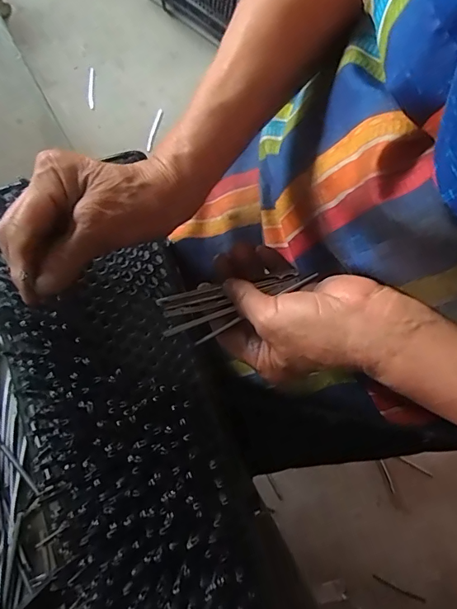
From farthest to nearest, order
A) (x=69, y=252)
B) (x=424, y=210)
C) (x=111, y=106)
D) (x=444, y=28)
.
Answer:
1. (x=111, y=106)
2. (x=69, y=252)
3. (x=424, y=210)
4. (x=444, y=28)

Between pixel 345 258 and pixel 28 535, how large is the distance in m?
0.367

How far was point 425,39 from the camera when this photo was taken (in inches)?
7.79

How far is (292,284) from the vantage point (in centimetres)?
34.4

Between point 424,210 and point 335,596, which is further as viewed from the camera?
point 335,596

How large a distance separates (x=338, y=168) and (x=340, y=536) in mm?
811

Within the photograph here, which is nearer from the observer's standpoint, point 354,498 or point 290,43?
point 290,43

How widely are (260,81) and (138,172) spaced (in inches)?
3.96

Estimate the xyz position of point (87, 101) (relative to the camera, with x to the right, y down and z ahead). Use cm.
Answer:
(-32.5, -46.9, 107.4)

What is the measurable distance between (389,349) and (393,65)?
145mm

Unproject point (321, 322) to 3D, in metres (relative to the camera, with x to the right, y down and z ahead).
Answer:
(0.055, 0.011, 0.276)

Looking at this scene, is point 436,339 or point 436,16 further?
point 436,339

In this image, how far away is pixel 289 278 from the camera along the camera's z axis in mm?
346

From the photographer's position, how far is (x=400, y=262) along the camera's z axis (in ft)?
0.903

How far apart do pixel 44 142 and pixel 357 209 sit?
0.376m

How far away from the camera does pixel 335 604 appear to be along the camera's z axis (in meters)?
0.873

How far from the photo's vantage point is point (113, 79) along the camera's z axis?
1093 mm

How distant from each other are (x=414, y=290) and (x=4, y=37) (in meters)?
0.507

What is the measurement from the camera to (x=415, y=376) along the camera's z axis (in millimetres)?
263

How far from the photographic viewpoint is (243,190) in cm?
45.0

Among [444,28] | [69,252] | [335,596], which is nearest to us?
[444,28]

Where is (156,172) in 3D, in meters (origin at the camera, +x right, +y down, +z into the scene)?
(-0.045, -0.083, 0.292)

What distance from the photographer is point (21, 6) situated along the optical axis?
1.118 meters
